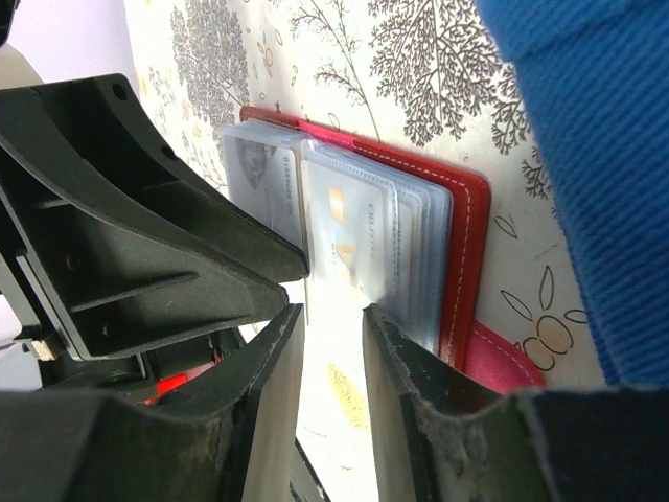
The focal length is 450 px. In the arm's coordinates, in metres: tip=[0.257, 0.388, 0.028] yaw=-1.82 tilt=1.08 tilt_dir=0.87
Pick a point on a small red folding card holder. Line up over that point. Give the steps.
Small red folding card holder: pixel (465, 183)
Where the gripper would land: (393, 290)
Gap right in the picture ≈ 0.029 m
Gap up in the picture ≈ 0.048 m
Picture right, in the arm's axes = (cos(yaw), sin(yaw)) = (cos(-1.82), sin(-1.82)) = (-0.247, -0.969)
Picture up, in the arm's axes = (-sin(yaw), cos(yaw)) = (0.969, -0.247)
Move = gap right × picture right + gap up × picture up = 0.029 × (-0.247, -0.969) + 0.048 × (0.969, -0.247) = (0.039, -0.040) m
Goal = tip + move = (0.257, 0.388) + (0.039, -0.040) = (0.296, 0.348) m
Distance to move = √(0.039² + (-0.040)²) = 0.056 m
Lined up before the move (within 0.02 m)? 0.056 ≥ 0.02, so no
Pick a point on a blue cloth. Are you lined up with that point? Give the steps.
Blue cloth: pixel (646, 73)
Where the gripper would land: (393, 290)
Gap right in the picture ≈ 0.081 m
Gap up in the picture ≈ 0.080 m
Picture right, in the arm's axes = (cos(yaw), sin(yaw)) = (cos(-1.82), sin(-1.82)) = (-0.247, -0.969)
Picture up, in the arm's axes = (-sin(yaw), cos(yaw)) = (0.969, -0.247)
Move = gap right × picture right + gap up × picture up = 0.081 × (-0.247, -0.969) + 0.080 × (0.969, -0.247) = (0.058, -0.098) m
Goal = tip + move = (0.257, 0.388) + (0.058, -0.098) = (0.315, 0.290) m
Distance to move = √(0.058² + (-0.098)²) = 0.114 m
Lined up (within 0.02 m)? 0.114 ≥ 0.02, so no
